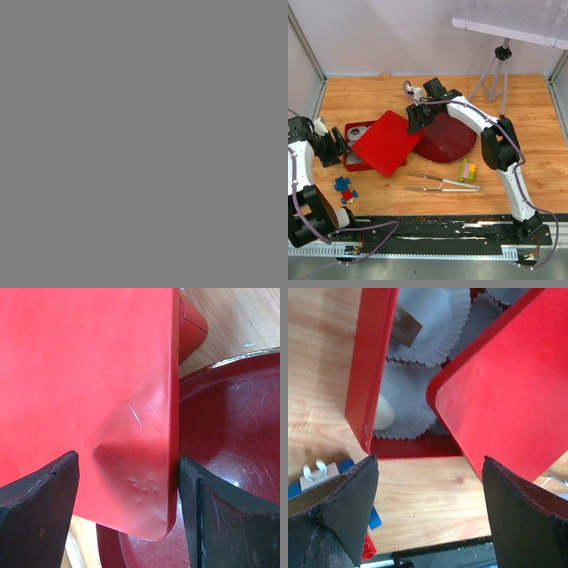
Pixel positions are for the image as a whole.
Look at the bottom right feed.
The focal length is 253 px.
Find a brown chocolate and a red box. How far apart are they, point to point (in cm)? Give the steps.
Brown chocolate: pixel (406, 328), depth ~ 19.7 cm
Red box: pixel (369, 364), depth ~ 16.9 cm
Gap across the image ~ 4.3 cm
Depth gap = 19.7 - 16.9 = 2.8 cm
Straight-line distance = sqrt(gap across the image**2 + depth gap**2) = sqrt(4.3**2 + 2.8**2) = 5.1 cm
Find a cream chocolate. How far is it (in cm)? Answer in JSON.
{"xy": [383, 413], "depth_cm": 21.8}
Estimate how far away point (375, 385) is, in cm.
16.5
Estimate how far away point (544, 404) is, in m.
0.23
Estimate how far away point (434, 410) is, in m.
0.18
